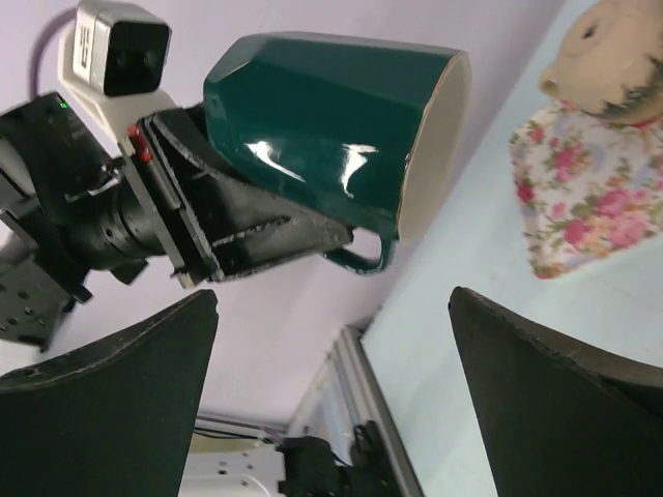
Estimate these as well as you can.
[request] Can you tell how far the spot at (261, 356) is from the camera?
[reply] roughly 770 mm
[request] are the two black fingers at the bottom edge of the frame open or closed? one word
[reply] Open
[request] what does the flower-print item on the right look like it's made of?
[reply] It looks like it's made of fabric.
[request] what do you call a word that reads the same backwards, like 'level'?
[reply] It's called a palindrome.
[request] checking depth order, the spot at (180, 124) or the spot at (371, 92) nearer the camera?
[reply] the spot at (371, 92)
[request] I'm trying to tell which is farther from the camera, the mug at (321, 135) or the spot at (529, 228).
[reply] the spot at (529, 228)
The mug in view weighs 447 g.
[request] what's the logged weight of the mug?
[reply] 447 g
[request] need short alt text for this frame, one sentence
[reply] A robot arm holds a dark green mug above a pale surface, with a tan object and a floral item off to the right.
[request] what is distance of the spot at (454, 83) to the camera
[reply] roughly 150 mm
